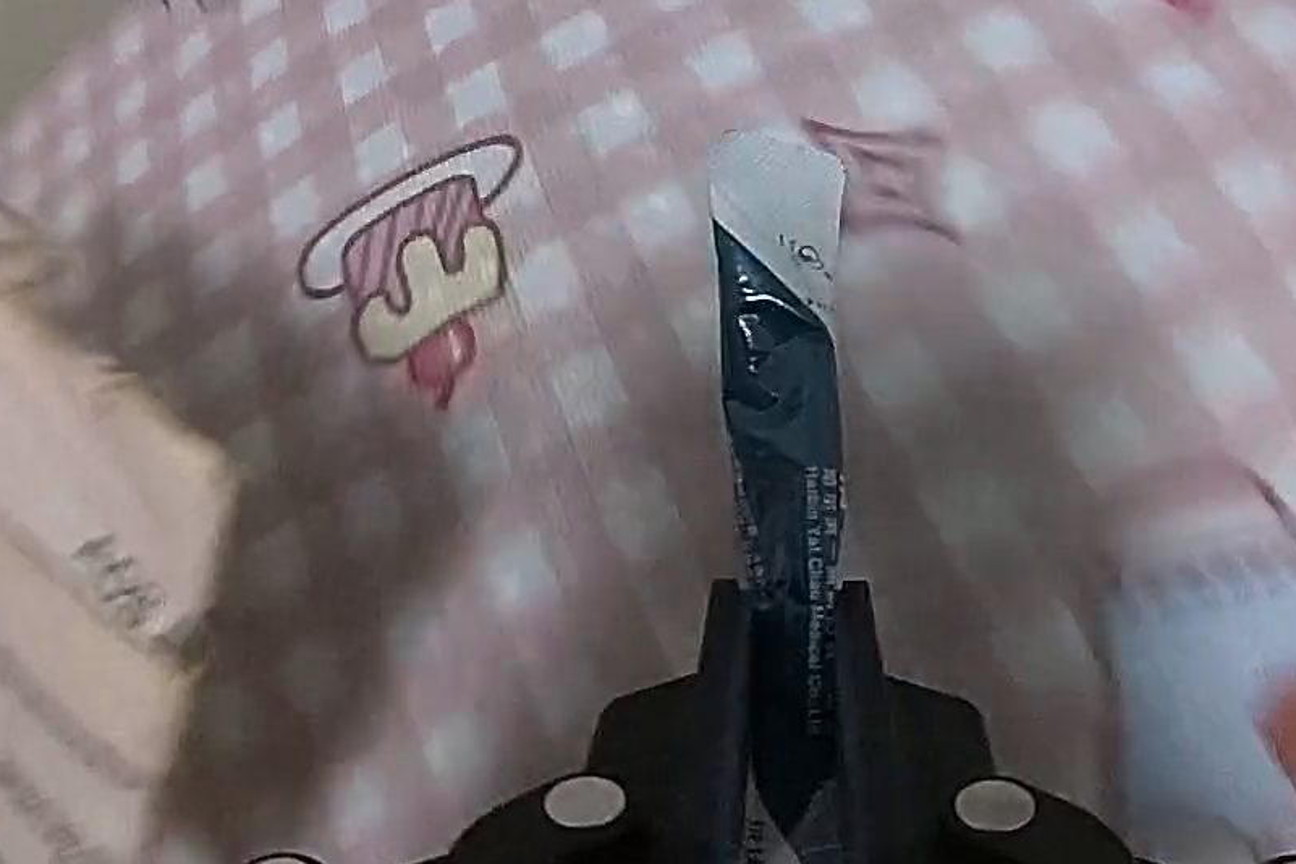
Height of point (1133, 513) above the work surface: 0mm.
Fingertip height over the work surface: 22mm.
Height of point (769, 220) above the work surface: 36mm.
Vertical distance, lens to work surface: 154mm.
